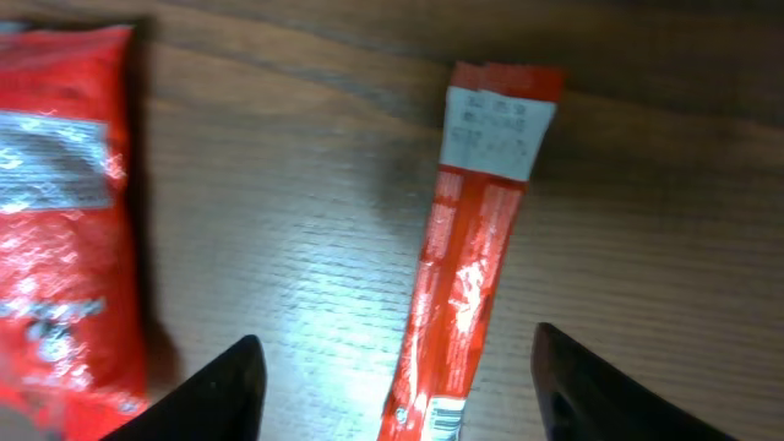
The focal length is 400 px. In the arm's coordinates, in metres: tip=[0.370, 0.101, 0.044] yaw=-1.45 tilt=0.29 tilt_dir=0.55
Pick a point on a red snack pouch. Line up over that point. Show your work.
Red snack pouch: pixel (71, 368)
Spot straight below the gripper: (407, 287)
Error right in the image ≈ -0.118 m
Error up in the image ≈ -0.026 m
Image right, in the arm's axes = (cos(yaw), sin(yaw)) = (cos(-1.45), sin(-1.45)) = (0.121, -0.993)
Image up, in the arm's axes = (-sin(yaw), cos(yaw)) = (0.993, 0.121)
Move = error right × image right + error up × image up = -0.118 × (0.121, -0.993) + (-0.026) × (0.993, 0.121) = (-0.040, 0.114) m
New position = tip + move = (0.370, 0.101) + (-0.040, 0.114) = (0.330, 0.215) m
Distance to move = √((-0.040)² + 0.114²) = 0.121 m
Lined up already (within 0.02 m)? 0.121 ≥ 0.02, so no
